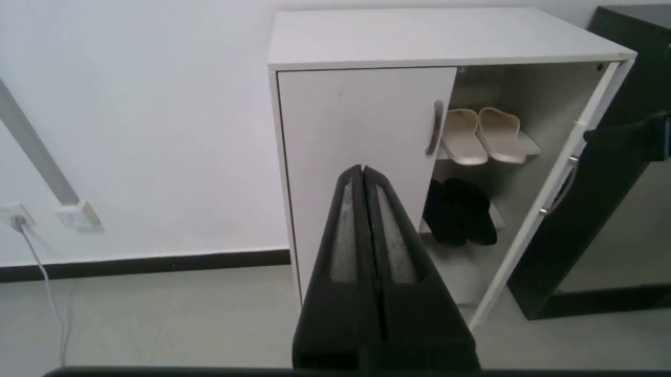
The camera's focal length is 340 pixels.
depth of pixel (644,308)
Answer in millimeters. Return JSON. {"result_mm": 1025}
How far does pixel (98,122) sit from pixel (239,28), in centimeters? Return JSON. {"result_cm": 37.6}
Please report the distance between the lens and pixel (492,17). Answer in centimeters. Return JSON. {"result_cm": 59.7}
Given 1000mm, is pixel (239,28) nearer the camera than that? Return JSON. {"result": true}
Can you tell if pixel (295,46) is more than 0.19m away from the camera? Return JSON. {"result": true}
